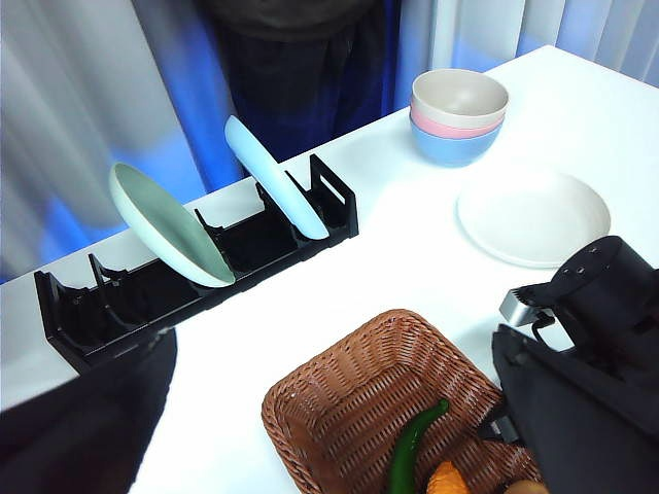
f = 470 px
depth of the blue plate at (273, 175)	53.7 centimeters
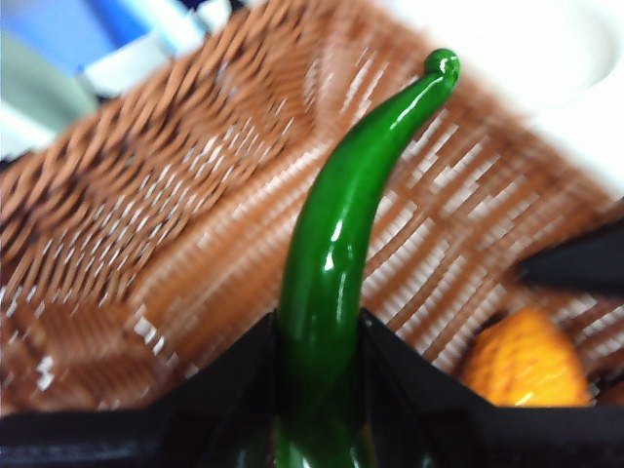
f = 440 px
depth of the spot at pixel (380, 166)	12.0 centimeters
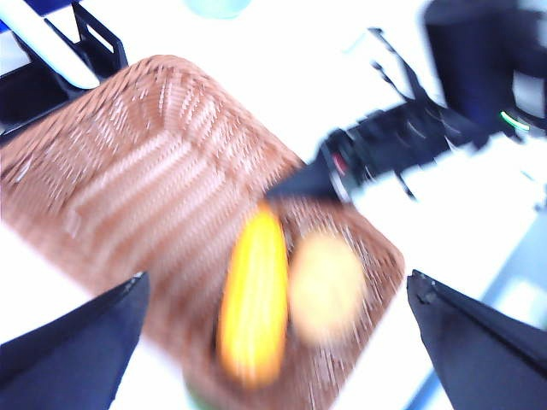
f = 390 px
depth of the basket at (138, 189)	37.6 centimeters
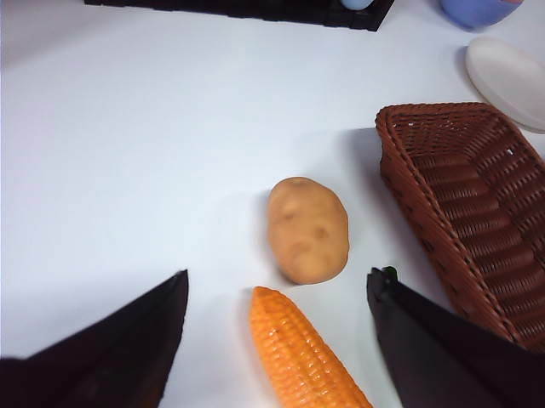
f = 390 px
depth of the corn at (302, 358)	23.6 centimeters
